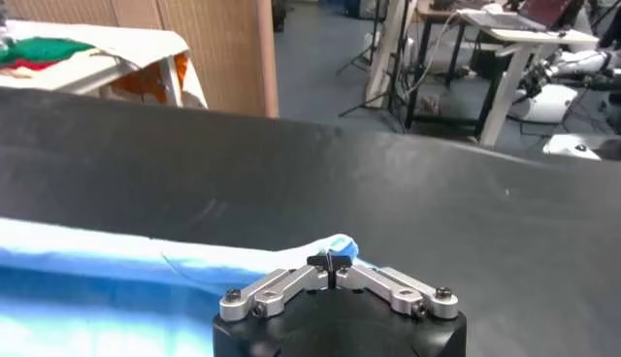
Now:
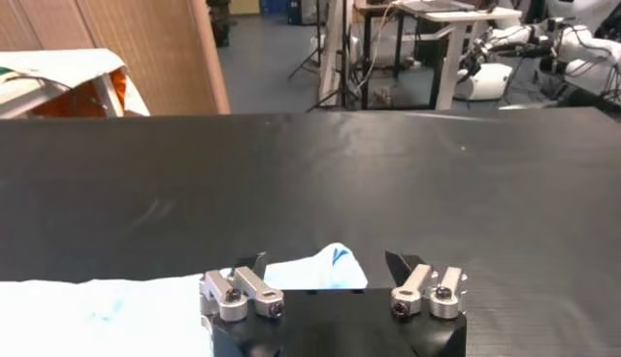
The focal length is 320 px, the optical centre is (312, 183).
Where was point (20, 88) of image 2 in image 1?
[99, 65]
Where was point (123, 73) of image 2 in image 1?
[186, 56]
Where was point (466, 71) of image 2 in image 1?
[524, 92]
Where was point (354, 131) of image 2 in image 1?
[400, 156]
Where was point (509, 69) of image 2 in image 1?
[574, 93]
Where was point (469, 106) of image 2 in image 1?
[521, 127]
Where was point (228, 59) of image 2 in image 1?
[282, 46]
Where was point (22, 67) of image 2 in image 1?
[103, 44]
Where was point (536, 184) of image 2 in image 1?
[576, 243]
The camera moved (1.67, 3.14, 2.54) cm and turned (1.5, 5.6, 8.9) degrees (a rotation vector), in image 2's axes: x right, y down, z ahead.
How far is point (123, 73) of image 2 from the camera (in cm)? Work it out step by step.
In image 1: (186, 56)
Lens distortion: small
Without the rotation = (186, 56) rotated by (-1.5, -5.6, -8.9) degrees = (131, 84)
Disparity in y = 84 - 73 = 11 px
Pixels from centre = 84 - 183 = -99 px
Depth = (focal length * move down - pixels from centre * move ahead) / disparity = (320 * 3.14 - (-99) * 2.54) / 11 = (1004.8 - (-251.46)) / 11 = 1256.26 / 11 = 114.2 cm
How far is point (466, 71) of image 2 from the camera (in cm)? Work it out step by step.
In image 1: (524, 92)
Lens distortion: small
Without the rotation = (524, 92) rotated by (-1.5, -5.6, -8.9) degrees = (466, 78)
Disparity in y = 78 - 71 = 7 px, too small to triangulate
Depth by eye ≈ 175.3 cm
